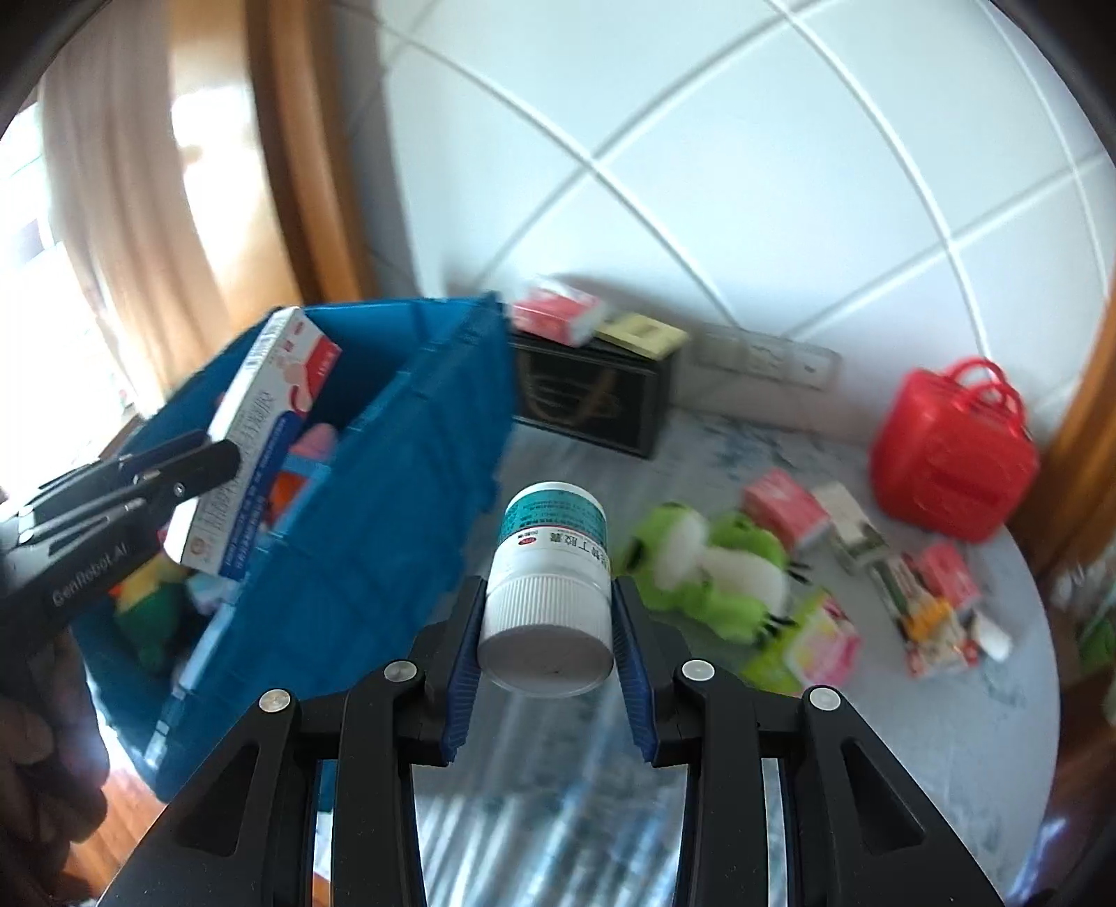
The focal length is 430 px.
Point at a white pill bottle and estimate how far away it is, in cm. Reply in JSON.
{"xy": [552, 566], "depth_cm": 10.2}
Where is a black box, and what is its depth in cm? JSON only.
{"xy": [593, 398], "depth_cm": 65.2}
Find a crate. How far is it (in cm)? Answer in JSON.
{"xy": [391, 531], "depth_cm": 32.7}
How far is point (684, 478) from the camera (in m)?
0.659
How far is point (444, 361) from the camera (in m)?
0.387
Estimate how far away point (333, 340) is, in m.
0.583
